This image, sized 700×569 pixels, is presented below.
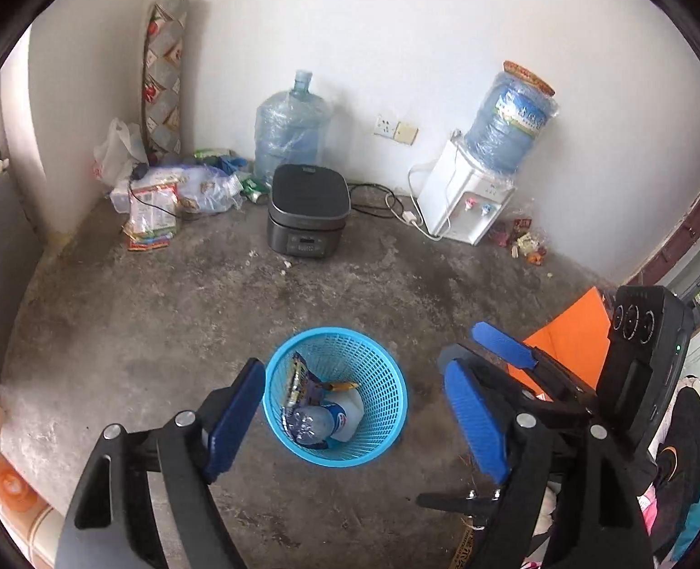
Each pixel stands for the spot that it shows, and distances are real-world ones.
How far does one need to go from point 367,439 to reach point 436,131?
1175 mm

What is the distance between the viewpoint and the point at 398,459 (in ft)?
1.974

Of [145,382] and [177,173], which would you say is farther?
[177,173]

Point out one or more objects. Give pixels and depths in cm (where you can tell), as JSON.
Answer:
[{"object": "empty water jug", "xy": [291, 128]}, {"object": "snack wrapper", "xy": [302, 382], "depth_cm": 49.9}, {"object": "crushed plastic bottle", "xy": [313, 425], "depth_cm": 44.6}, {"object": "orange sheet", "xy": [572, 337], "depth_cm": 60.9}, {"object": "blue mesh basket", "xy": [388, 382]}, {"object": "white water dispenser", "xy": [466, 198]}]

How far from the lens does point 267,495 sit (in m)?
0.475

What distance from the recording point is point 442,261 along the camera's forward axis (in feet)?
3.550

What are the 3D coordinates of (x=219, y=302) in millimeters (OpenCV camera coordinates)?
(-367, 48, 728)

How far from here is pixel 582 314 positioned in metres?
0.595

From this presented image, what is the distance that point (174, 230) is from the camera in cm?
81.3

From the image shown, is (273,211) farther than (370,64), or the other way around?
(370,64)

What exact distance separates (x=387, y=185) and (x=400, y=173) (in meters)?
0.087

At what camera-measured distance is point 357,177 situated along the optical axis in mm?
1247

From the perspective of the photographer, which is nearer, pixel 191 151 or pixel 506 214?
pixel 191 151

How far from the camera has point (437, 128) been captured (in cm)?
103.9

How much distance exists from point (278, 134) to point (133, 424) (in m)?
0.970

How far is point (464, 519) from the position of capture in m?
0.517

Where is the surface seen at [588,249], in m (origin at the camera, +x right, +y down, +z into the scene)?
(1.772, -0.274, 1.511)

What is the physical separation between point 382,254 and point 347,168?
0.483 metres
